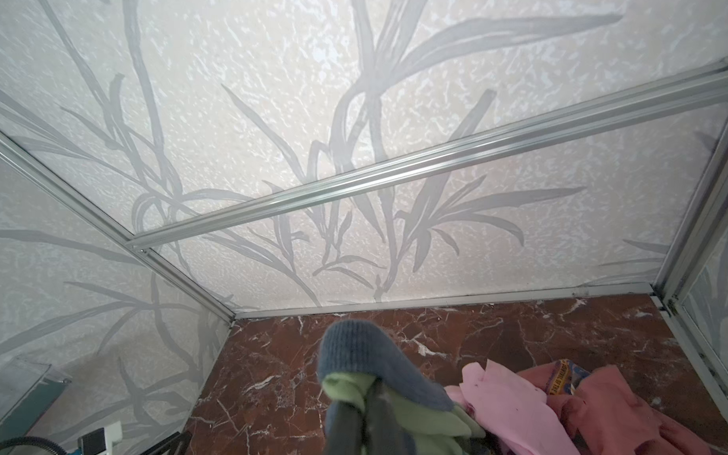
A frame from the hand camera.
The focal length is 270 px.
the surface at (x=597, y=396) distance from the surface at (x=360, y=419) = 495 millimetres
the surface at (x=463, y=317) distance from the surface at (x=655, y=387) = 308 millimetres
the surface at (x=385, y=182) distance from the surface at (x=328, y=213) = 177 millimetres
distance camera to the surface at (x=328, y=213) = 577 millimetres
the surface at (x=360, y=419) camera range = 71 millimetres
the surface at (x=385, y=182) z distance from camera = 446 millimetres
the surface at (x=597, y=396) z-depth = 386 millimetres
